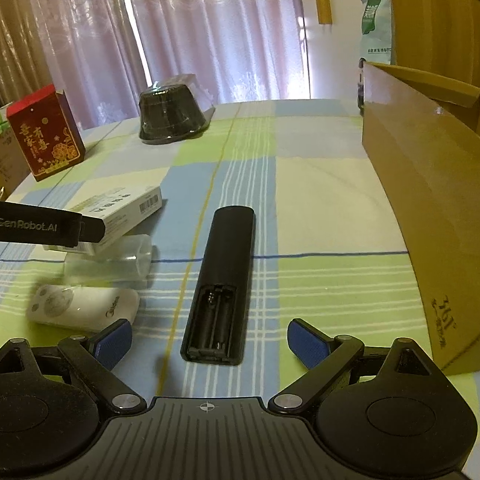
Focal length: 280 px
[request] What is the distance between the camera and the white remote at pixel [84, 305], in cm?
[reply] Estimated at 20.5 centimeters.
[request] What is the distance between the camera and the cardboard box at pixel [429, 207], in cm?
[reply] Estimated at 15.0 centimeters.
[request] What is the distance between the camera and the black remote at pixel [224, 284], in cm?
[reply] Estimated at 19.7 centimeters.
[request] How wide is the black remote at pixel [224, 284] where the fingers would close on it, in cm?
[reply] 4.0 centimeters
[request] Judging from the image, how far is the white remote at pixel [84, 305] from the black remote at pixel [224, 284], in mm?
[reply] That's roughly 113 millimeters.
